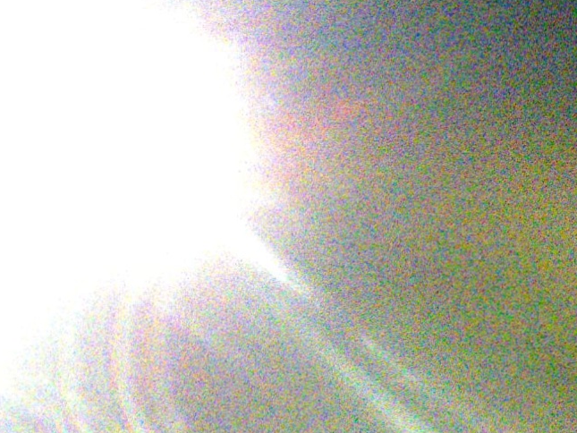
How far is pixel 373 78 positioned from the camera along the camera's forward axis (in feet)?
202

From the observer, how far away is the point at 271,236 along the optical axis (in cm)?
2793

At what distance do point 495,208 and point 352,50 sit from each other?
116ft

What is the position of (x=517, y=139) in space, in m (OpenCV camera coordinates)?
(2.35, -0.80, 31.75)

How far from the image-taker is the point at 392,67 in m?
61.5

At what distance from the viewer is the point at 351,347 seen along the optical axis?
60.6 ft

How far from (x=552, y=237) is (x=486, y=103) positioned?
14.3m

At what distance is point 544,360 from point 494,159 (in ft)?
52.4

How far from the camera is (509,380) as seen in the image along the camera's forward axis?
49.1 feet

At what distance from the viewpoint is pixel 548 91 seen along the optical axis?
3538 centimetres

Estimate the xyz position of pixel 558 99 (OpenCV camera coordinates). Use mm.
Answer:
(2932, -1257, 33514)

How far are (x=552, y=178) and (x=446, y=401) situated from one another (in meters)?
12.3

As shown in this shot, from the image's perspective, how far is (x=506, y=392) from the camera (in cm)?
1449

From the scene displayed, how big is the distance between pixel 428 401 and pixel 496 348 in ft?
1.96

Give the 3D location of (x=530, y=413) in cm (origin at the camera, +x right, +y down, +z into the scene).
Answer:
(108, 88, 1384)

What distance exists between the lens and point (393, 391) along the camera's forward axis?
15.6 metres

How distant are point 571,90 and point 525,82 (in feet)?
12.3

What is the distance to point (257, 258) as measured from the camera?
90.4ft
